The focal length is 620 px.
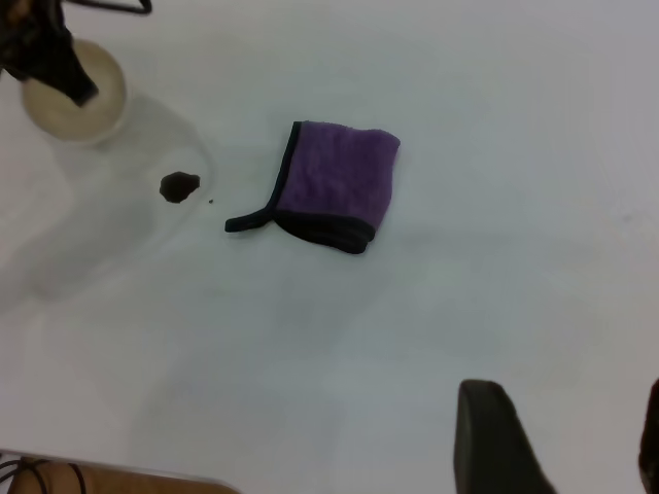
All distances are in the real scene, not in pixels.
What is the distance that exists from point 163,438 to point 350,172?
282 mm

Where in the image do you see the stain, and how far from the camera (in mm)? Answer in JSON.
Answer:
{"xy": [180, 186], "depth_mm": 612}

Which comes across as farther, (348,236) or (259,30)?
(259,30)

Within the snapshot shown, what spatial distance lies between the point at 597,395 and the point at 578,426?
0.099 ft

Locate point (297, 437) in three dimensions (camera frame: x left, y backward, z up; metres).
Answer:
(0.020, -0.480, -0.142)

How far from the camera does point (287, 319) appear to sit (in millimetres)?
531

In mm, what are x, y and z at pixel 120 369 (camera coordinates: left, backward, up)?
(167, -519, -97)

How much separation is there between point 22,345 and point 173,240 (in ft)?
0.505

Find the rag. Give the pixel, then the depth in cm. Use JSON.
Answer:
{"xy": [335, 186], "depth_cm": 57.7}

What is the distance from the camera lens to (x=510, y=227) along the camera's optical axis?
1.843 feet

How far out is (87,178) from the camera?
0.625m

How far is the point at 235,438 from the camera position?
48.3 cm

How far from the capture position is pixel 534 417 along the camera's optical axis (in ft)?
1.559

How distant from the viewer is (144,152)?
0.636m

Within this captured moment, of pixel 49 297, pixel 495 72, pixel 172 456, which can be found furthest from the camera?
pixel 495 72

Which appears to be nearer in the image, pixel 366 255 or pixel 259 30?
pixel 366 255

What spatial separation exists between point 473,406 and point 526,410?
1.307ft

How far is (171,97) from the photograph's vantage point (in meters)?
0.674

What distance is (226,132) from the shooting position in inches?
25.34
